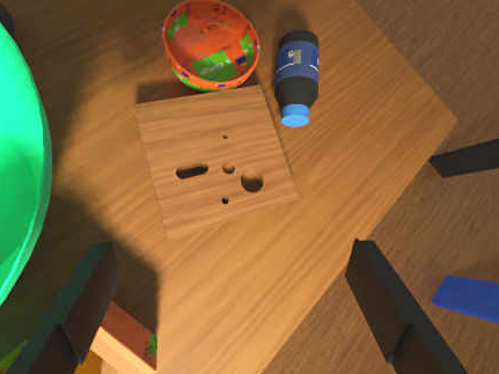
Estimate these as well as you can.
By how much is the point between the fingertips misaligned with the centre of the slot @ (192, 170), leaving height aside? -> Approximately 68 millimetres
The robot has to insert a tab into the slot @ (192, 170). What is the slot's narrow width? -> Approximately 12 millimetres
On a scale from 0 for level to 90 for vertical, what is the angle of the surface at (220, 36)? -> Approximately 0°
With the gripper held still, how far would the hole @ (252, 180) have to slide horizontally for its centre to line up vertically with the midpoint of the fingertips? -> Approximately 81 millimetres
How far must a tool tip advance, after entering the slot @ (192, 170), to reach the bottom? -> Approximately 22 millimetres
